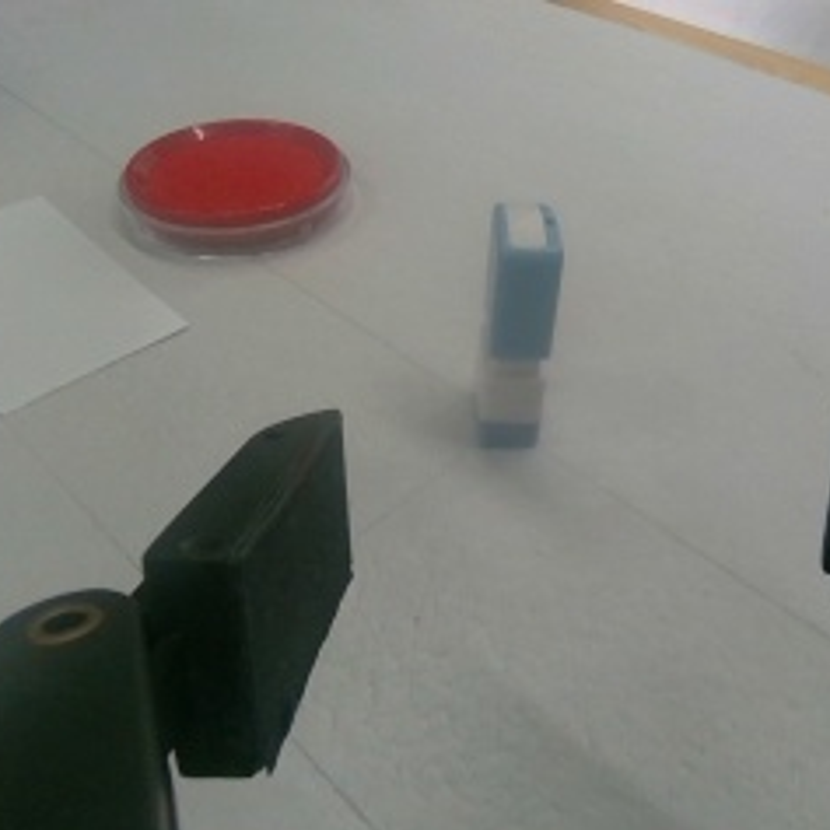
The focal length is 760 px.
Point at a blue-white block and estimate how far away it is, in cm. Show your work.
Position in the image: (523, 222)
Edges: (520, 360), (529, 206)
Size in the image = √((529 − 520)² + (360 − 206)²) = 154 px
True size ≈ 3.5 cm
Distance from the camera = focal length × true size / size in the image = 760 × 3.5 / 154 = 17.3 cm
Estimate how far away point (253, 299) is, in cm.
24.4
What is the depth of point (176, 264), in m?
0.255
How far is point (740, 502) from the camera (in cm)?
19.7
